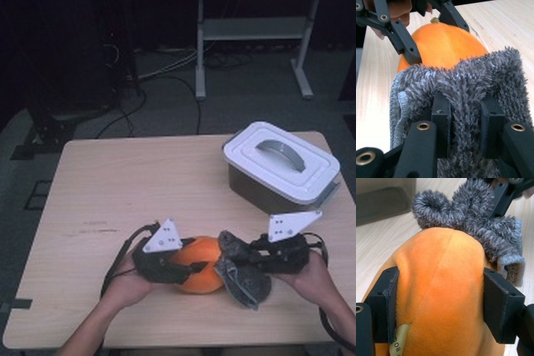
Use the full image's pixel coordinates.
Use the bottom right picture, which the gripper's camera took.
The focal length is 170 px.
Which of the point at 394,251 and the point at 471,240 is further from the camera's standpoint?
the point at 394,251

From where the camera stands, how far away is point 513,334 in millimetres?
77

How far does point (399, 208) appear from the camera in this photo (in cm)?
31.9

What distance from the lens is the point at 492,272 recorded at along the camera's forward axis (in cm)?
9.3

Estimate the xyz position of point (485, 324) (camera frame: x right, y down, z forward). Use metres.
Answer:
(0.020, 0.029, 0.089)

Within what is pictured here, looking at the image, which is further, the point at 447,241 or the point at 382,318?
the point at 447,241

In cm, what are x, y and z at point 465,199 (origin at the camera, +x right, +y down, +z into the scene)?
(1.5, -4.9, 12.6)

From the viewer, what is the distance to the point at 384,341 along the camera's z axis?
70 millimetres

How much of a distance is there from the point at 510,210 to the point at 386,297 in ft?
1.127

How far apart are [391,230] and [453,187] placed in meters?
0.202

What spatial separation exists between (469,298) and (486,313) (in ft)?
0.041

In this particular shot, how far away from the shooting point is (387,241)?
27.9 centimetres

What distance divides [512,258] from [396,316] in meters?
0.081

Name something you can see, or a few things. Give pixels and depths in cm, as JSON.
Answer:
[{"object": "plush", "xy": [441, 287], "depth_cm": 8.0}]

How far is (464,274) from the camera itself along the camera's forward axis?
0.086 metres

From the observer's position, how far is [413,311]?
76 mm

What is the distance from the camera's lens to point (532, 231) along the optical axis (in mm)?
312

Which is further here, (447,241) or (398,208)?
(398,208)
